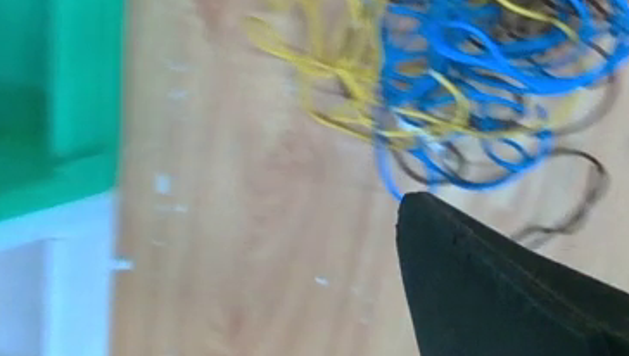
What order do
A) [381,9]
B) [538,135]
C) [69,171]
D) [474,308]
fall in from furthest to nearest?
[538,135] > [381,9] > [69,171] > [474,308]

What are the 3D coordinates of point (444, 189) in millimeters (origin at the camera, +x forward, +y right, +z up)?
(316, 51, -4)

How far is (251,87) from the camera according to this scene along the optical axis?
0.294 m

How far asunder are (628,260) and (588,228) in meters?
0.022

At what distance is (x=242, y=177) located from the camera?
306mm

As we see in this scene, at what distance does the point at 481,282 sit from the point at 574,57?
0.623 ft

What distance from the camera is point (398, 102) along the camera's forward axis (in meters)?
0.288

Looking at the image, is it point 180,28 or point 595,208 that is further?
point 595,208

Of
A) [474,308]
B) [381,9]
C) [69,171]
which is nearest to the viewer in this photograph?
[474,308]

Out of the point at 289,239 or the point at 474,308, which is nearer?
the point at 474,308

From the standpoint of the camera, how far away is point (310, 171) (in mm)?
308

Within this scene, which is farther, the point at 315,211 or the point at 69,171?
the point at 315,211

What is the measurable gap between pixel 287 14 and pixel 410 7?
47 mm

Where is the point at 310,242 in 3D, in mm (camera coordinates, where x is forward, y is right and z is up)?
(319, -3, -26)

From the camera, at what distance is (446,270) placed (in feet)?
0.408

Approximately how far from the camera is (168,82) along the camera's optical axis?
29.0 centimetres

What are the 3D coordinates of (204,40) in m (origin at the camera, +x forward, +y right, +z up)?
(0.286, -0.043, 0.054)

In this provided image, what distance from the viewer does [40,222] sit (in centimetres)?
24.5

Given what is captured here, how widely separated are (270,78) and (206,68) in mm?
26

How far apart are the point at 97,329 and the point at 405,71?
153 mm

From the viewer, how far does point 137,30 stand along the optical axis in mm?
282

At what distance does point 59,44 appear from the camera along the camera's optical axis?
23.5cm

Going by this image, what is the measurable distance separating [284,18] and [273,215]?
0.268 ft
